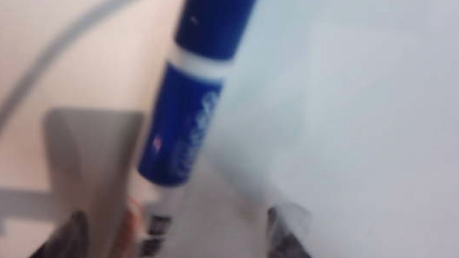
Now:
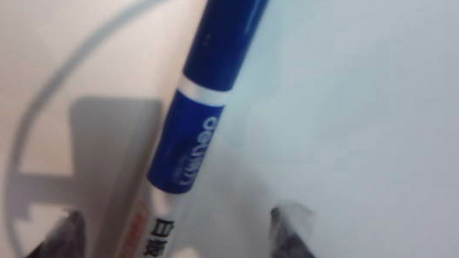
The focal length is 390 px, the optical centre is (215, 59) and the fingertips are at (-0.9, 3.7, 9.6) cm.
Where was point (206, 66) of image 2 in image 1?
[203, 30]
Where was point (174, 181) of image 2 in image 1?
[170, 172]
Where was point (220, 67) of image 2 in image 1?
[220, 30]
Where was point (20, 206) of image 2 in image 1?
out of view
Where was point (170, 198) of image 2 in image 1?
[166, 191]
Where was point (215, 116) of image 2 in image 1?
[215, 91]
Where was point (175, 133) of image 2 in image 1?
[165, 117]
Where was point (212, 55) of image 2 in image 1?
[209, 15]
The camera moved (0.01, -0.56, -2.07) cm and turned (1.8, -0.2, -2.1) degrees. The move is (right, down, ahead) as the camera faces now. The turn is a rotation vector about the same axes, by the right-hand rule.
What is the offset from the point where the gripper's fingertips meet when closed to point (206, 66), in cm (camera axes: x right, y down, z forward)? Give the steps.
In image 1: (203, 30)
Lens distortion: small
Corrected for the turn = (203, 30) rotated by (-1.8, 0.2, 2.1) degrees = (205, 42)
Disparity in y = 42 − 66 = -24 px
Pixels from centre = 42 − 59 = -17 px
Depth = (focal length × move down − pixels from centre × move ahead) / disparity = (390 × (-0.56) − (-17) × (-2.07)) / (-24) = (-218.4 − 35.19) / (-24) = -253.59 / (-24) = 10.6 cm
Right of the camera = (x − centre x) × depth / focal length = (206 − 215) × 10.6 / 390 = -0.2 cm
Down from the camera = (y − centre y) × depth / focal length = (66 − 59) × 10.6 / 390 = 0.2 cm
Offset = (right, down, depth) − fingertips = (-0.2, 0.2, 10.6) − (-0.9, 3.7, 9.6) = (0.7, -3.5, 1.0) cm
Between the fingers? no
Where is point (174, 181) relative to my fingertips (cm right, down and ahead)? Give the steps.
In image 1: (170, 172)
Lens distortion: small
Corrected for the turn = (170, 172) rotated by (-1.8, 0.2, 2.1) degrees = (167, 184)
Disparity in x = 167 − 174 = -7 px, too small to triangulate
Depth ≈ 11.2 cm
Right of the camera = (x − centre x) × depth / focal length = (174 − 215) × 11.2 / 390 = -1.2 cm
Down from the camera = (y − centre y) × depth / focal length = (181 − 59) × 11.2 / 390 = 3.5 cm
Offset = (right, down, depth) − fingertips = (-1.2, 3.5, 11.2) − (-0.9, 3.7, 9.6) = (-0.3, -0.2, 1.6) cm
Between the fingers? maybe
